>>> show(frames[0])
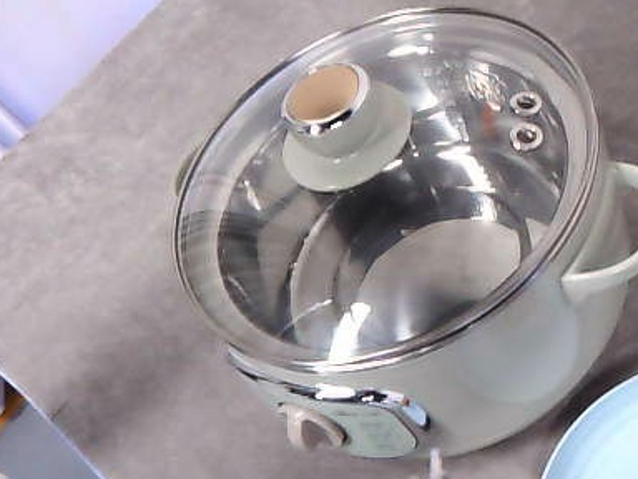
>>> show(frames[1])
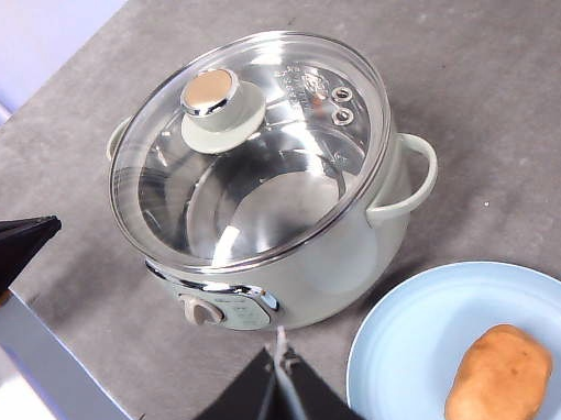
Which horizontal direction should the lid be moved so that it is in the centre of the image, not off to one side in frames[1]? right
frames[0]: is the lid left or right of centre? right
